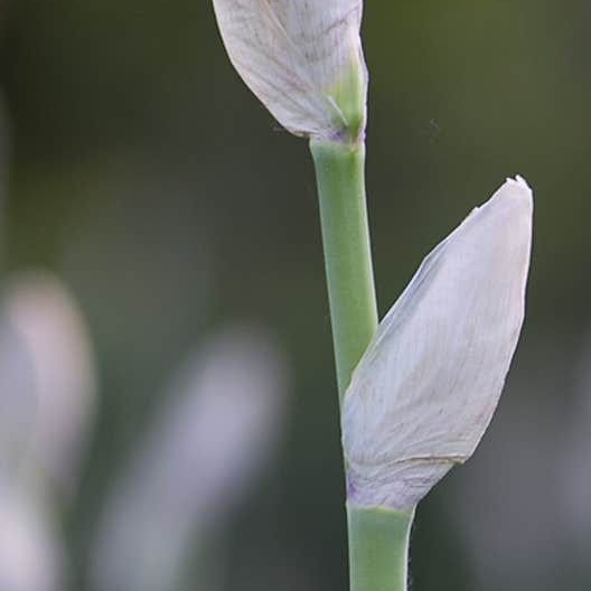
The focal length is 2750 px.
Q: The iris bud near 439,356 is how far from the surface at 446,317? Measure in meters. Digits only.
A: 0.006
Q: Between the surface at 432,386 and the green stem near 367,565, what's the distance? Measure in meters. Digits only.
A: 0.026
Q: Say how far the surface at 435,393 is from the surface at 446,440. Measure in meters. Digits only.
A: 0.009
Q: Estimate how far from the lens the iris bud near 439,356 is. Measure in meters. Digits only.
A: 0.372
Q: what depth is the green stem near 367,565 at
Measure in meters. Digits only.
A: 0.362
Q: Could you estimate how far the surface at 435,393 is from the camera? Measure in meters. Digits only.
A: 0.373
